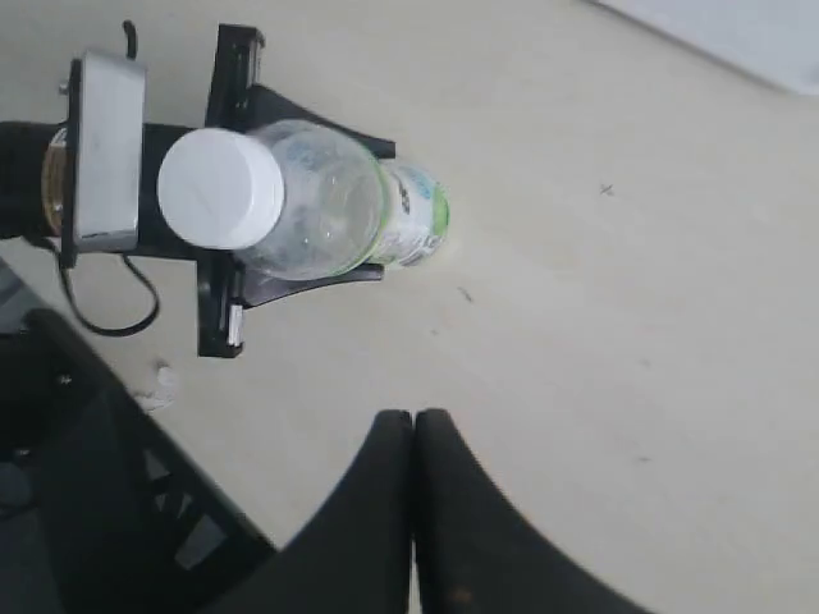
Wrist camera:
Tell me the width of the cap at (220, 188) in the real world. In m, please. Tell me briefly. About 0.042 m across.
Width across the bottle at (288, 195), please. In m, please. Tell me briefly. Around 0.063 m, I'd say.
